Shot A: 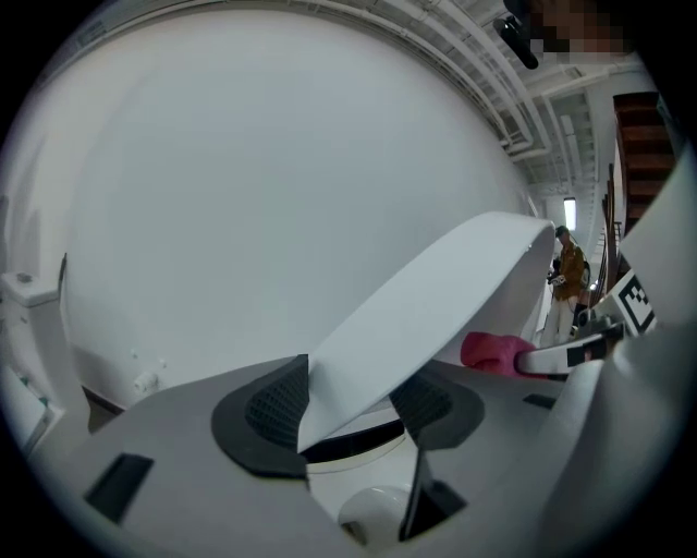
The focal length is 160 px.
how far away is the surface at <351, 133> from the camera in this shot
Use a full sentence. The image puts the surface at <351, 133> at a depth of 19.5 in.
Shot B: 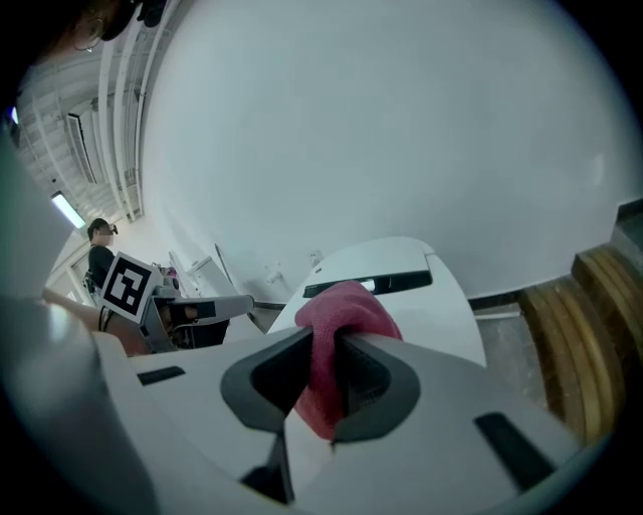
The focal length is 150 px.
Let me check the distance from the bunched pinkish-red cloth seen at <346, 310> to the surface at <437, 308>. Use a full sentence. Between the bunched pinkish-red cloth seen at <346, 310> and the surface at <437, 308>, the distance is 8.3 in.
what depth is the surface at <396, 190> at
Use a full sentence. The depth of the surface at <396, 190> is 17.2 in.
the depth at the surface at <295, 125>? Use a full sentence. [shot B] The surface at <295, 125> is at a depth of 17.1 in.
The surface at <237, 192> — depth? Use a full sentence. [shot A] The camera sees the surface at <237, 192> at a depth of 15.4 in.
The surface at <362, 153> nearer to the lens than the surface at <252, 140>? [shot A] No
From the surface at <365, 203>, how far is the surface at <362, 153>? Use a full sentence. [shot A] From the surface at <365, 203> to the surface at <362, 153> it is 7.9 in.
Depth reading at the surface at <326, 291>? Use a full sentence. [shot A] The surface at <326, 291> lies at roughly 20.6 in from the camera.
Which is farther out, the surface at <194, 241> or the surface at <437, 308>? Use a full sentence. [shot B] Between the surface at <194, 241> and the surface at <437, 308>, the one lying at greater depth is the surface at <194, 241>.
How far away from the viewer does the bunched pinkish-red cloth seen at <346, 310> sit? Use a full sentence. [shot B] The camera sees the bunched pinkish-red cloth seen at <346, 310> at a depth of 4.1 in.
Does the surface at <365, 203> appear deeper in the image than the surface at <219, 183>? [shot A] Yes
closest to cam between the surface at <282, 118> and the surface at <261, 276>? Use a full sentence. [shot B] Between the surface at <282, 118> and the surface at <261, 276>, the one closer to the camera is the surface at <282, 118>.
